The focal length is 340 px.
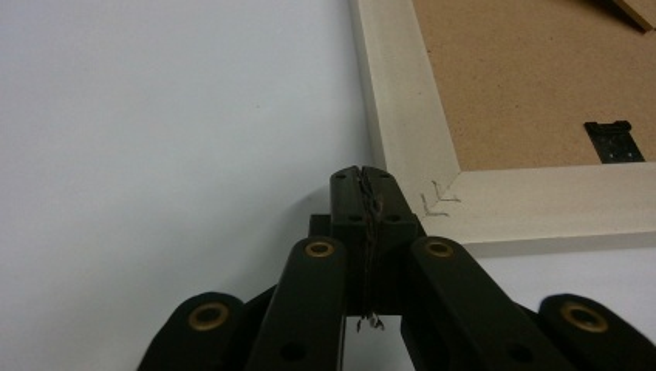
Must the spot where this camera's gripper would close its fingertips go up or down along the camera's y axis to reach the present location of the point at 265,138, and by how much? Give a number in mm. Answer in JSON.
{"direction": "up", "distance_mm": 26}

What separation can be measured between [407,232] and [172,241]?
8.1 cm

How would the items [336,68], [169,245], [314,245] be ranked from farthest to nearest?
1. [336,68]
2. [169,245]
3. [314,245]

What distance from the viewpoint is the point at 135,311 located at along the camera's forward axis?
4.12 inches

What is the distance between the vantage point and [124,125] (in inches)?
5.32

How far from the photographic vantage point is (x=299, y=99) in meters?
0.143

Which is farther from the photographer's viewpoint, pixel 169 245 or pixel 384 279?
pixel 169 245

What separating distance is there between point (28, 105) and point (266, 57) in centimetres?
10.1

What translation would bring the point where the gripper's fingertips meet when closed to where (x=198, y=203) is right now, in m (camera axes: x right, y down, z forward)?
(-0.056, -0.001, 0.007)

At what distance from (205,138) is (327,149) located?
4.8cm

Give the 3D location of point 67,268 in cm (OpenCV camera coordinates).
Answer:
(-8.6, 2.7, 11.0)

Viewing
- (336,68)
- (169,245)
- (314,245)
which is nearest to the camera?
(314,245)

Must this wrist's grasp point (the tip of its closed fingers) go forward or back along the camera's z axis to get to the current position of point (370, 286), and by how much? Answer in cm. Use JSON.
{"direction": "back", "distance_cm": 3.4}

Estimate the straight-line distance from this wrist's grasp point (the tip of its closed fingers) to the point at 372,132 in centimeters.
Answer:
3.2

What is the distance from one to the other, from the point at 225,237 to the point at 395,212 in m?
0.063

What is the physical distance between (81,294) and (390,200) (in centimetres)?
10.2

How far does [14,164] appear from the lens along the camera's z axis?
0.127 m

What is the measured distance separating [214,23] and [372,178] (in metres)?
0.122

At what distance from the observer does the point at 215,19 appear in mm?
164

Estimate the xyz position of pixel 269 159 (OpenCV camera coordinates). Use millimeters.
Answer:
(-22, -10, 128)

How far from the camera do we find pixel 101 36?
6.23 inches

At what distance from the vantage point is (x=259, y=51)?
0.507 feet

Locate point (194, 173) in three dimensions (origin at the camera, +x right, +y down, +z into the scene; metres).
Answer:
(-0.050, -0.004, 0.125)

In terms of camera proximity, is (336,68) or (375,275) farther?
(336,68)

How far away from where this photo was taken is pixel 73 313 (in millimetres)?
104

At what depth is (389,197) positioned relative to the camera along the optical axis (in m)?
0.088
